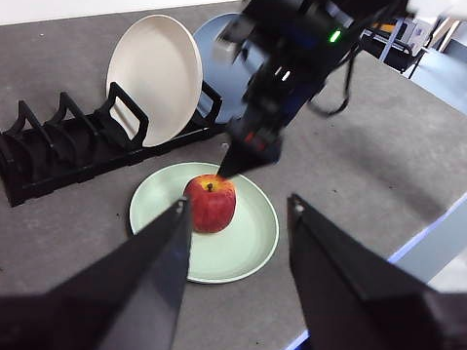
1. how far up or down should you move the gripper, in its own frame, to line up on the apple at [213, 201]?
Go 0.220 m down.
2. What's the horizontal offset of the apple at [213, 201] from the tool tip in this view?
Maybe 0.035 m to the left.
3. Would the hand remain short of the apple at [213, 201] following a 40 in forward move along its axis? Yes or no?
no
